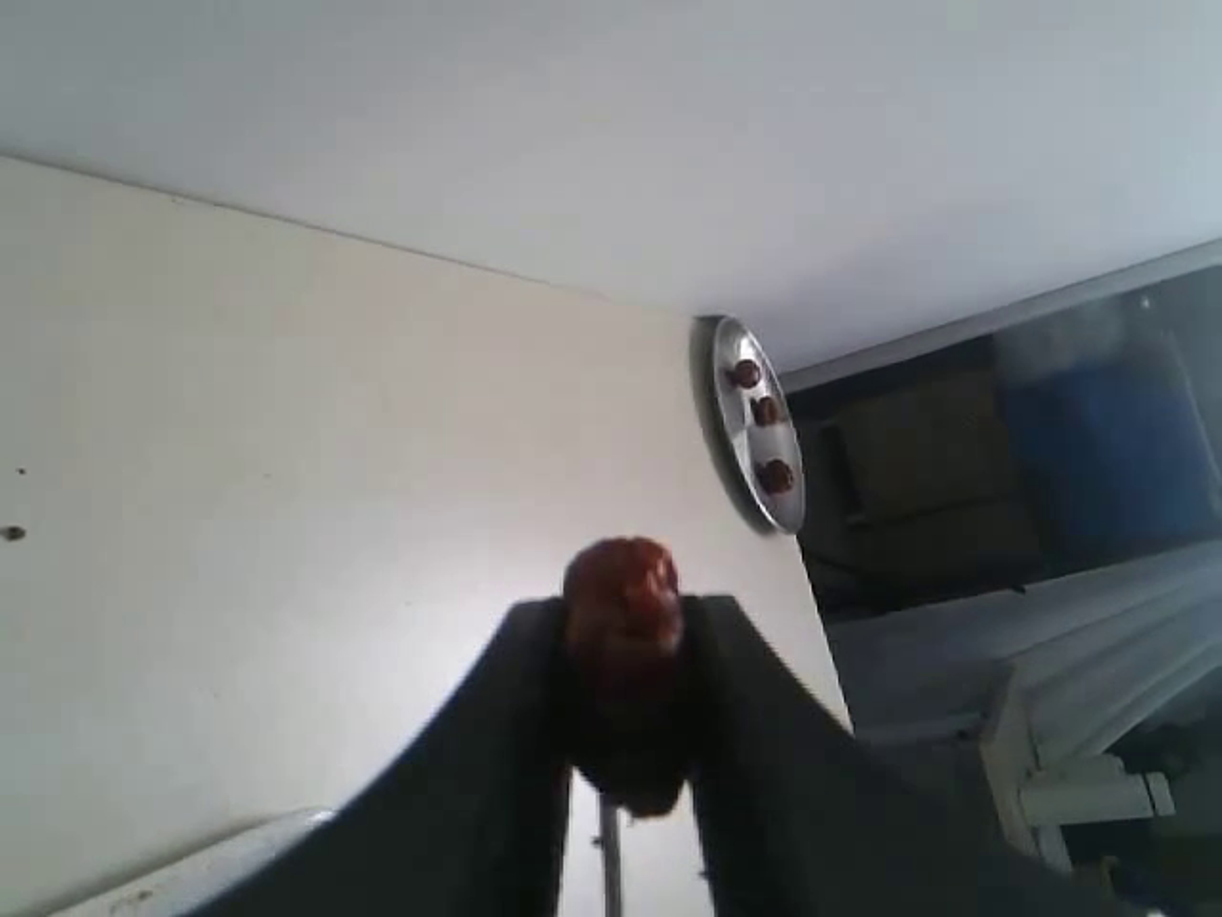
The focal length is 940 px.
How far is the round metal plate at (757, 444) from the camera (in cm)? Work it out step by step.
Real size ~ 19.9 cm
Edges: (723, 317), (789, 531)
Size in the image = sqrt((789 - 723)**2 + (531 - 317)**2) = 224 px
Distance = focal length * real size / size in the image = 940 * 19.9 / 224 = 83.5 cm
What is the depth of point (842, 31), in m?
0.362
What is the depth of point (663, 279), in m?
0.657
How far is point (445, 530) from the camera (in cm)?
41.1
